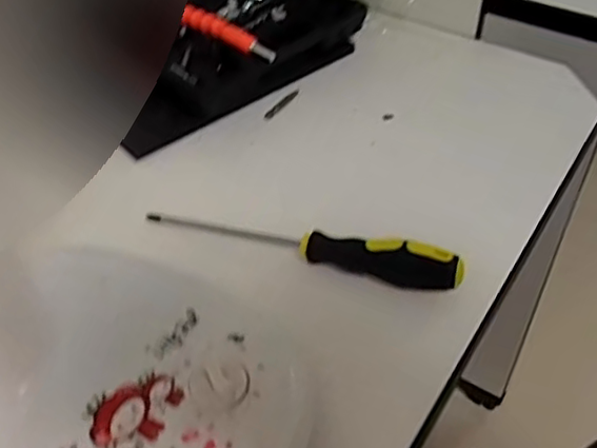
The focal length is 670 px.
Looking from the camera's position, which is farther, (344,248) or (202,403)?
(344,248)

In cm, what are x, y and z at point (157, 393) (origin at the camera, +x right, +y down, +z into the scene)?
(-7.2, 8.6, 33.8)

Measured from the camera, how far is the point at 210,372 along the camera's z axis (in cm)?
34.0

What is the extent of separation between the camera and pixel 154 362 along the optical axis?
1.160 ft

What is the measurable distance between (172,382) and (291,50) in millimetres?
355

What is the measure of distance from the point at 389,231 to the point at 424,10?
27.4cm

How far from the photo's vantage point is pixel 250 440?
1.060 ft

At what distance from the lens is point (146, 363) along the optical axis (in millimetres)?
353

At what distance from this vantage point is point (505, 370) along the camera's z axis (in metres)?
1.132

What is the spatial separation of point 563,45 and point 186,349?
55.7cm

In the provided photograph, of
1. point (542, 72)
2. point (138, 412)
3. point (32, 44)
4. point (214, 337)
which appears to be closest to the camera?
point (138, 412)

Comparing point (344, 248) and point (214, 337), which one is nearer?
point (214, 337)

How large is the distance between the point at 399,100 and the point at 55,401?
0.486 m

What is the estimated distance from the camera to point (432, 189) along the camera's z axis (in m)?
0.789

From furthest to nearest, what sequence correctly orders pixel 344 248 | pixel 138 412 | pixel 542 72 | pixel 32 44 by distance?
pixel 542 72, pixel 32 44, pixel 344 248, pixel 138 412

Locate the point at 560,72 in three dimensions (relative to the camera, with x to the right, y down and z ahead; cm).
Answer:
(24.8, -14.3, 63.8)

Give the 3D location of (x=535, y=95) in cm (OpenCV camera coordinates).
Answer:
(23.4, -12.7, 66.6)

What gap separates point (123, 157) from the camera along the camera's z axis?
542 mm

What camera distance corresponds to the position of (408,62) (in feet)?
2.247

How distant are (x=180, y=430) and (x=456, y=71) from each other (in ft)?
1.601

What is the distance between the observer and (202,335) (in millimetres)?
365

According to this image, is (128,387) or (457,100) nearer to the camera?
(128,387)

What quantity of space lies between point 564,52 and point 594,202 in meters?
1.100
